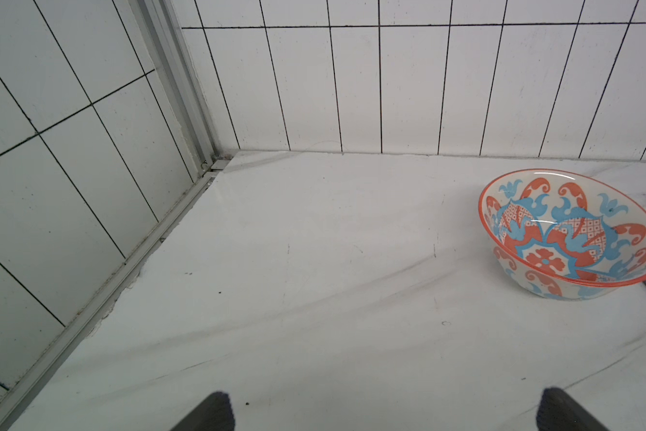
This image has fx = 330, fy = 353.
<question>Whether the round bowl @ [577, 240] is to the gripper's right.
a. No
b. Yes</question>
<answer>b.</answer>
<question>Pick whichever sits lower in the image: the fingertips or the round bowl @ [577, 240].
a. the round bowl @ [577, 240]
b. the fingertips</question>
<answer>b.</answer>
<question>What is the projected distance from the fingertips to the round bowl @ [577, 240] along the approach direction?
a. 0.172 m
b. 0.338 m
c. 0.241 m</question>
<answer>a.</answer>
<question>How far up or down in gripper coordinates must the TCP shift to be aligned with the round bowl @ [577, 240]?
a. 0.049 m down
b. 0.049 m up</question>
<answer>a.</answer>
